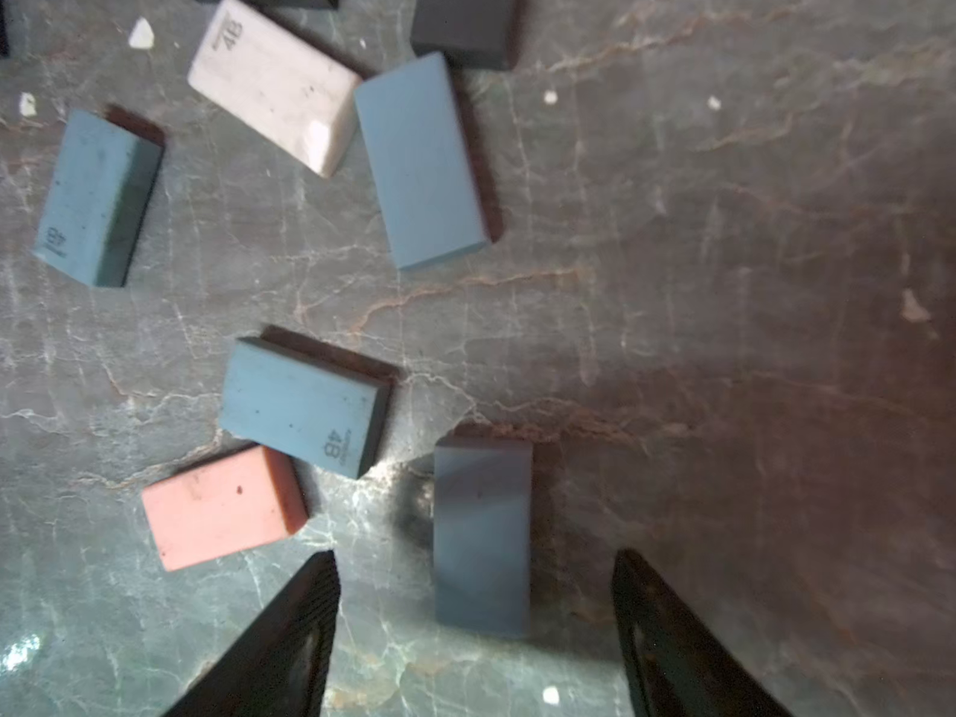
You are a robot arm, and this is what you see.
Tell me the along-axis distance from the gripper's tips to the salmon eraser seen at (226, 507). Tell me briefly.
About 2.1 centimetres along the axis.
How far in front of the tool tip does the blue-grey eraser seen at (407, 111) sit along the gripper's pointing direction, ignoring sideways offset? Tell me briefly.
5.2 centimetres or so.
Give the fingertip-relative position of the whitish eraser seen at (259, 72), gripper frame. Tell me briefly.
Estimate: 5.8 centimetres left, 10.1 centimetres up and 6.3 centimetres forward.
Calculate the tool-frame translation, excluding approach, that aligns the gripper with the blue-grey eraser seen at (407, 111). Tell me briefly.
Shift 1.8 centimetres left and 9.2 centimetres up.
How much left-right adjustment before the fingers are lined up with the salmon eraser seen at (226, 507)? Tell me briefly.
7.1 centimetres left, roughly.
